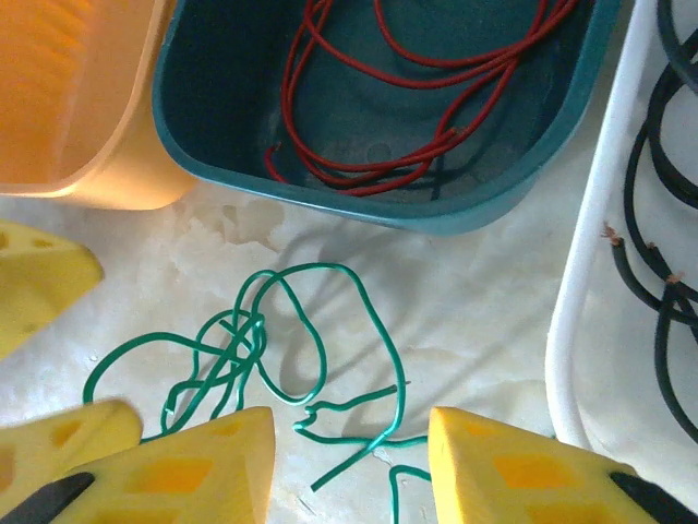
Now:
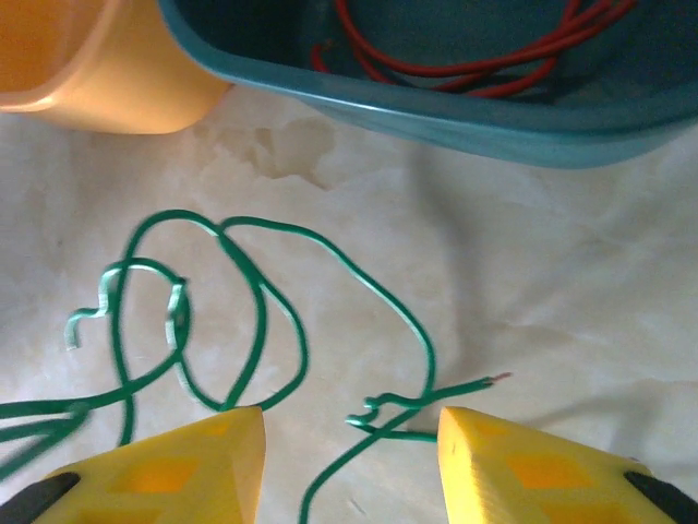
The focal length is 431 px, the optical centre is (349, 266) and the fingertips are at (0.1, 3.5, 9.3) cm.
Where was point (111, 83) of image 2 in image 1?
[115, 177]
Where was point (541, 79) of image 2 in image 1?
[425, 172]
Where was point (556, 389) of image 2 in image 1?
[446, 392]
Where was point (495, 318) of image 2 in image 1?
[402, 344]
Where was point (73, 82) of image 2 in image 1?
[88, 177]
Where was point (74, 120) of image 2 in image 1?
[81, 201]
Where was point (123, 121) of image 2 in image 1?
[119, 202]
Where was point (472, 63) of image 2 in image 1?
[378, 164]
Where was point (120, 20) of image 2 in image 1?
[126, 136]
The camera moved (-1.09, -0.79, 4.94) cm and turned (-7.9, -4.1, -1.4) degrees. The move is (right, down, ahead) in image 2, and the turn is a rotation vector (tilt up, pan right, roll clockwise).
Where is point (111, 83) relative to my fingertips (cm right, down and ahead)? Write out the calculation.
Same point in image 1: (115, 177)
Lens distortion: small
Corrected for the turn = (115, 177) rotated by (7.9, 4.1, 1.4) degrees = (148, 112)
Shift in x = 148 - 111 = 37 px
Pixels from centre = 148 - 349 = -201 px
Depth = (focal length × move right - pixels from centre × move ahead) / shift = (431 × (-1.09) - (-201) × 4.94) / 37 = (-469.79 - (-992.94)) / 37 = 523.15 / 37 = 14.1 cm
Right of the camera ≈ -7.9 cm
Down from the camera ≈ -6.1 cm
Offset = (right, down, depth) - fingertips = (-7.9, -6.1, 14.1) - (0.1, 3.5, 9.3) = (-8.0, -9.6, 4.8) cm
Between the fingers? no
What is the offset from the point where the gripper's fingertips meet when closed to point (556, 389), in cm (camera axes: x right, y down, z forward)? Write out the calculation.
Same point in image 1: (446, 392)
Lens distortion: small
Corrected for the turn = (446, 392) rotated by (7.9, 4.1, 1.4) degrees = (473, 334)
Shift in x = 473 - 556 = -83 px
Pixels from centre = 473 - 349 = 124 px
Depth = (focal length × move right - pixels from centre × move ahead) / shift = (431 × (-1.09) - 124 × 4.94) / (-83) = (-469.79 - 612.56) / (-83) = -1082.35 / (-83) = 13.0 cm
Right of the camera = (x - centre x) × depth / focal length = (556 - 349) × 13.0 / 431 = 6.2 cm
Down from the camera = (y - centre y) × depth / focal length = (389 - 266) × 13.0 / 431 = 3.7 cm
Offset = (right, down, depth) - fingertips = (6.2, 3.7, 13.0) - (0.1, 3.5, 9.3) = (6.1, 0.2, 3.7) cm
Between the fingers? no
